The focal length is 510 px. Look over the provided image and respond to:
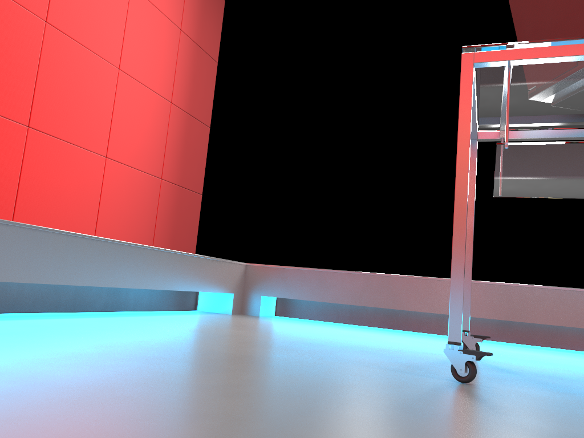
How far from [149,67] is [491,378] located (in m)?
2.64

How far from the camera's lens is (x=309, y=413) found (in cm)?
62

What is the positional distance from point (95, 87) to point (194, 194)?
1101 millimetres

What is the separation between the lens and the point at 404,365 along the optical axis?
3.79ft

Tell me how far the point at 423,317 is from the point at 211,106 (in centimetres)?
220

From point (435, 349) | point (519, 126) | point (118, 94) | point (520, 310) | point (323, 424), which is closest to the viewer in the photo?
point (323, 424)

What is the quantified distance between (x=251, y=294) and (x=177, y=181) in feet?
3.87

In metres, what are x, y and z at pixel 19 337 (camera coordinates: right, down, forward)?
(-0.56, 0.24, 1.04)

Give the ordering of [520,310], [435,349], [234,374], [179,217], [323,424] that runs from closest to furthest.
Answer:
[323,424] → [234,374] → [435,349] → [520,310] → [179,217]

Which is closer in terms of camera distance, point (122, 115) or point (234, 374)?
point (234, 374)

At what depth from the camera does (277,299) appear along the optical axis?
2651 mm

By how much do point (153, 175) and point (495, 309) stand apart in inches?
81.4

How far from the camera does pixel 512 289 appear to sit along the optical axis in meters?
2.08

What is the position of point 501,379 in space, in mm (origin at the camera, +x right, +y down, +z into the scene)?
(442, 340, 1070)

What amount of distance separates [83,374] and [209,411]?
0.25m

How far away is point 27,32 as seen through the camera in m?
2.22

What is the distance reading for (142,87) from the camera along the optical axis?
2.96m

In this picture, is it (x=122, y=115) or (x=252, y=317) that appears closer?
(x=252, y=317)

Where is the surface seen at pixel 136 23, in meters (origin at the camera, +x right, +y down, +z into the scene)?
(-0.89, -1.12, 2.90)

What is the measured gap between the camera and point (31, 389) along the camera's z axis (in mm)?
615

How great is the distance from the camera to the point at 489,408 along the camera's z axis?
758 mm

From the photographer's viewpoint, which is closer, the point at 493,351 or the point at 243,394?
the point at 243,394

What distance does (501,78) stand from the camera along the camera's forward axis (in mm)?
1200
